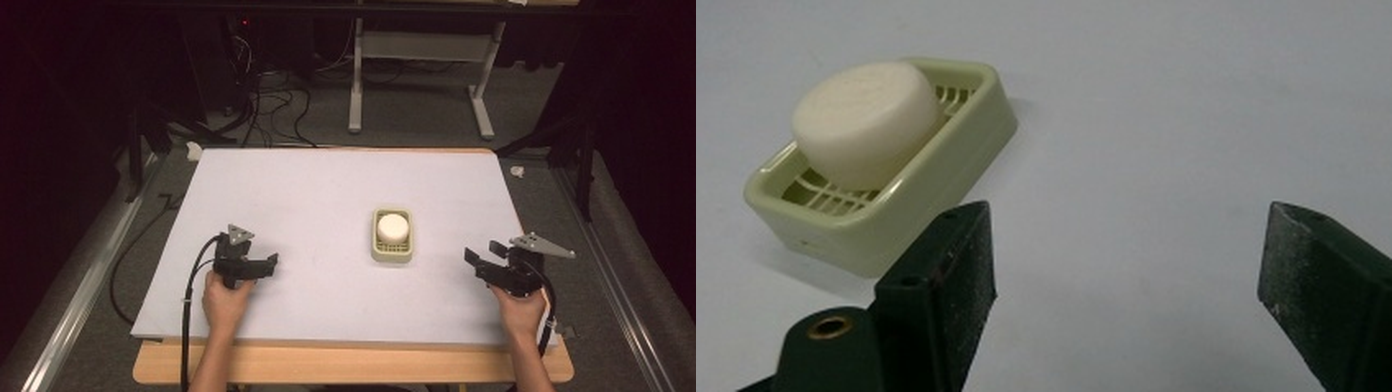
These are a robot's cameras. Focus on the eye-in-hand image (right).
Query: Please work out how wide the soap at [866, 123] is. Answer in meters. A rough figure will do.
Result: 0.06 m
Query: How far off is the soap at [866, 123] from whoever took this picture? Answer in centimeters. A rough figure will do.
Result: 20 cm
